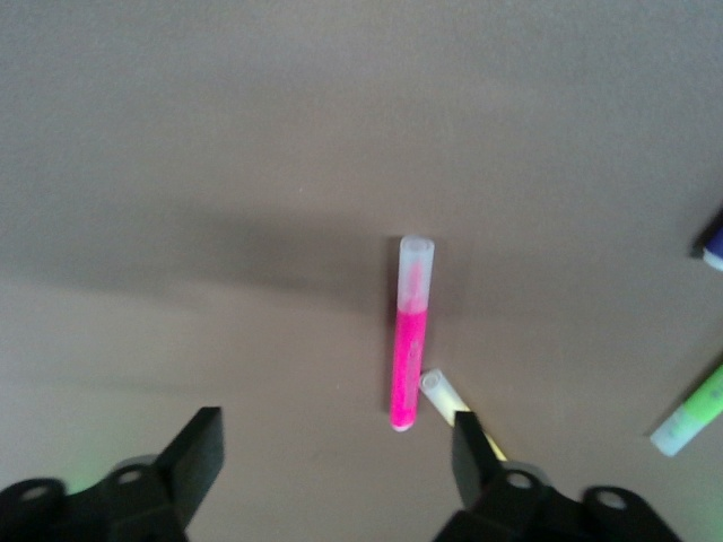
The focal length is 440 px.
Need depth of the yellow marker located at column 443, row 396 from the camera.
264 millimetres
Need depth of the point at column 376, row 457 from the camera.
311 millimetres
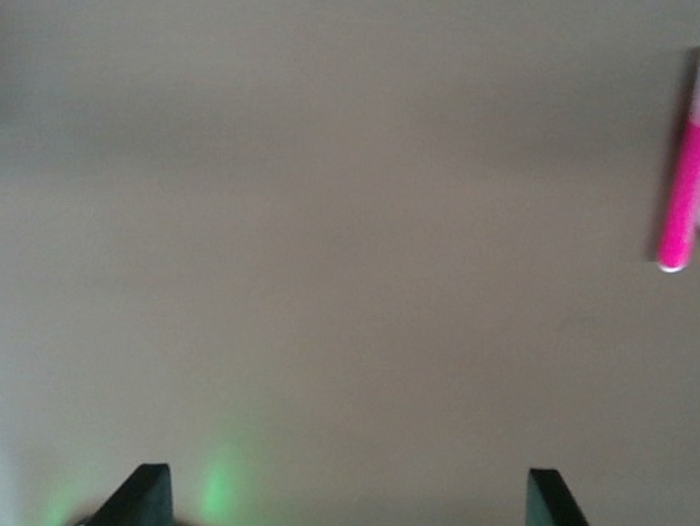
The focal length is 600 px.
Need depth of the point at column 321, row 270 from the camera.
369 millimetres
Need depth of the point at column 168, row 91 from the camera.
298 millimetres
